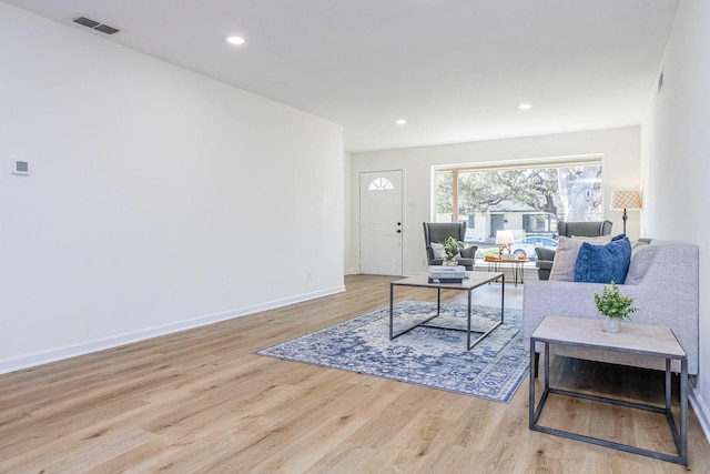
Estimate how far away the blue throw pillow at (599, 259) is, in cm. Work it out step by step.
Endpoints: (575, 260), (630, 260)
Real size ≈ 33.8 cm
Size in the image = 630 - 575 = 55 px
Focal length ≈ 450 px
Distance = focal length * real size / size in the image = 450 * 33.8 / 55 = 276.5 cm
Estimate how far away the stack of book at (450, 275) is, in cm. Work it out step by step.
Endpoints: (428, 274), (467, 274)
Real size ≈ 32.5 cm
Size in the image = 467 - 428 = 39 px
Distance = focal length * real size / size in the image = 450 * 32.5 / 39 = 375.0 cm
